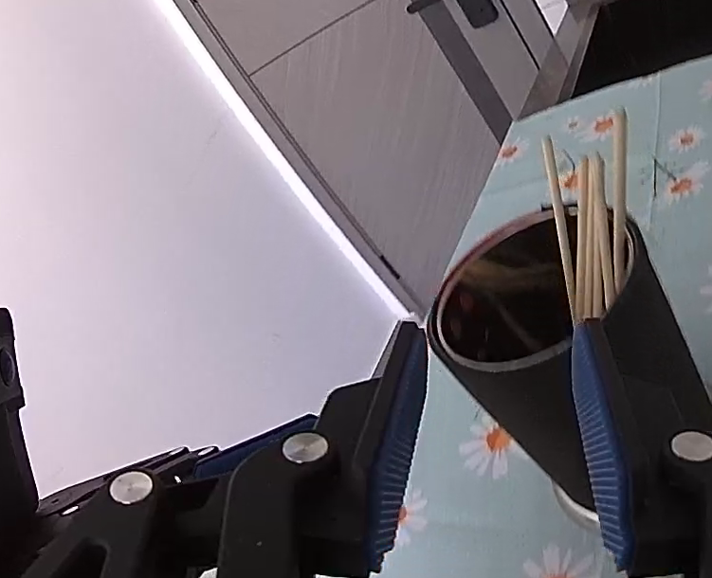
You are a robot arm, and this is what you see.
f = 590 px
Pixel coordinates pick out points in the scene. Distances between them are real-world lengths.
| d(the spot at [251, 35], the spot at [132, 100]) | 0.38m. |
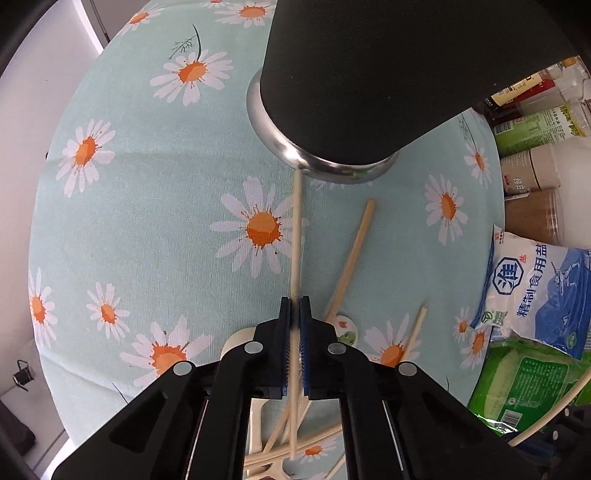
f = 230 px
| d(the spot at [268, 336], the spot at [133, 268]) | 0.09m. |
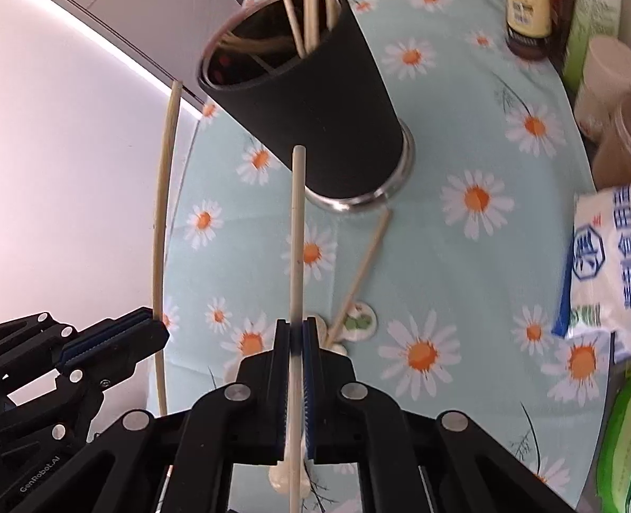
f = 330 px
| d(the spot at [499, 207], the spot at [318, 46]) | 0.19m. |
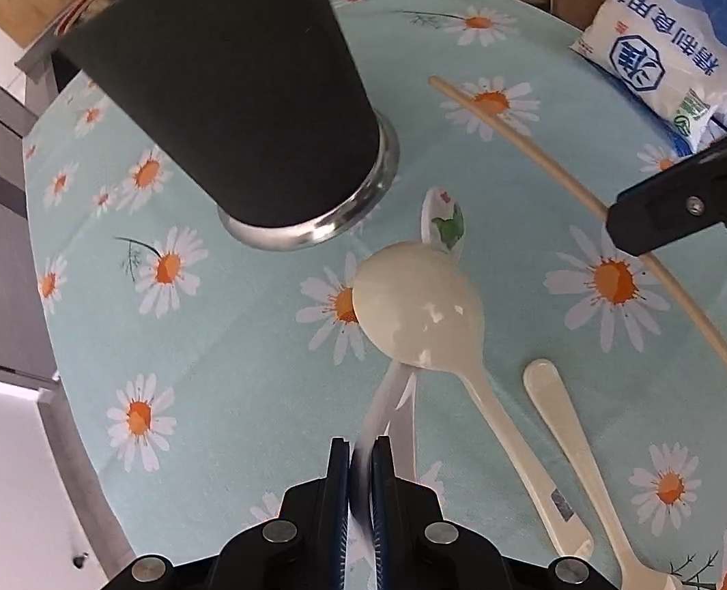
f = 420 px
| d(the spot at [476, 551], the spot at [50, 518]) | 1.62m. |
